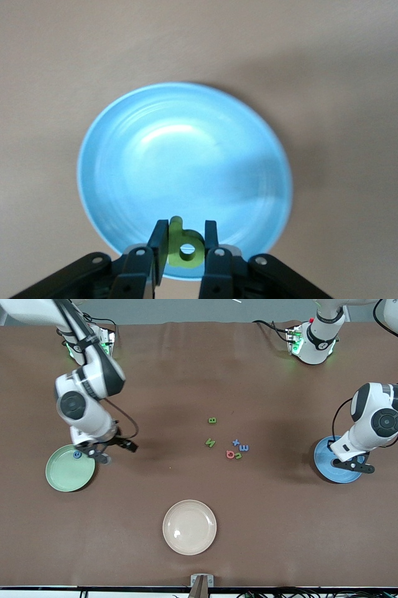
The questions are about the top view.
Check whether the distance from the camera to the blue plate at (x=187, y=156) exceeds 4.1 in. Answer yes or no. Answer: yes
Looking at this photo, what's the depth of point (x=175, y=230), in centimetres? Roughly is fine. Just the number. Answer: 15
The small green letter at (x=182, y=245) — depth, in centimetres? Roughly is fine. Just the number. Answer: 15
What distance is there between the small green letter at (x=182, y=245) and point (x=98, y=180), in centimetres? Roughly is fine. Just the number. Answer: 14
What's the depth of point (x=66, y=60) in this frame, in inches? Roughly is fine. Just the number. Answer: 9
